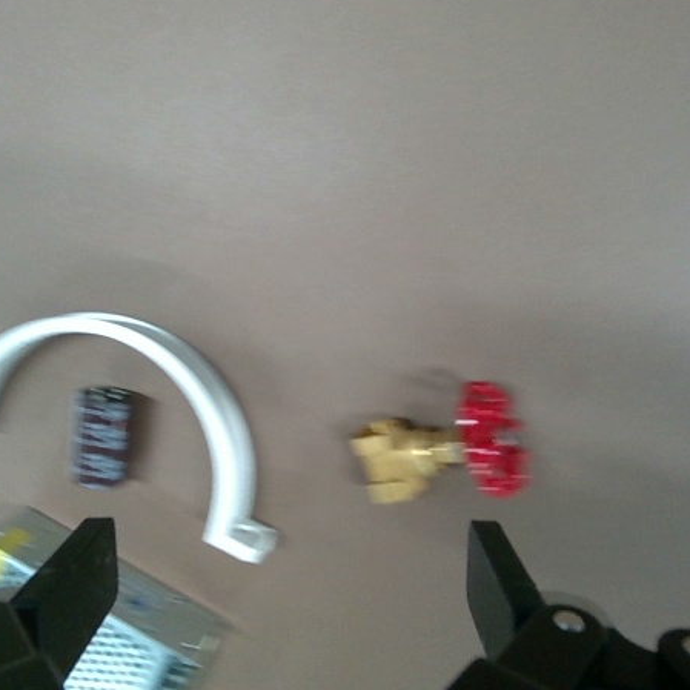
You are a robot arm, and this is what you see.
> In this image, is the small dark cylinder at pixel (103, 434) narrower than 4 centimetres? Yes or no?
yes
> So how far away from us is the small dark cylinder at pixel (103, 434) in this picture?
29.7 centimetres
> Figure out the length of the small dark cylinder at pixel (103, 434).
5.0 centimetres
